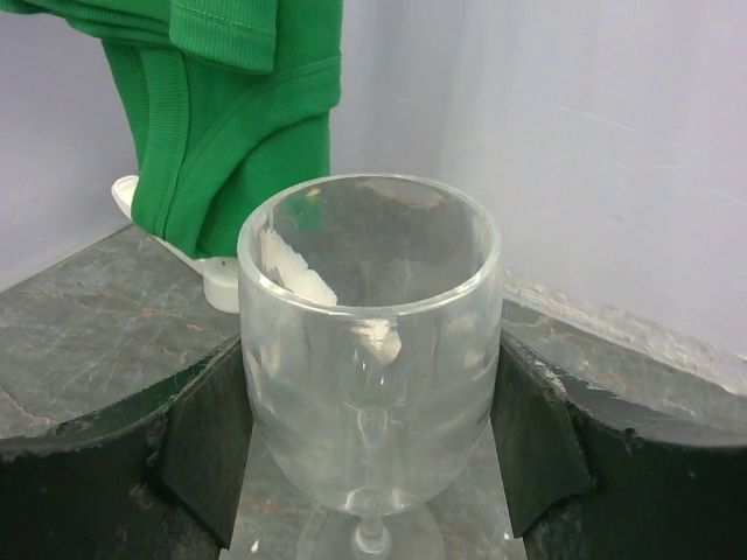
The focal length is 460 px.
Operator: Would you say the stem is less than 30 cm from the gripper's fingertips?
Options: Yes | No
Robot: Yes
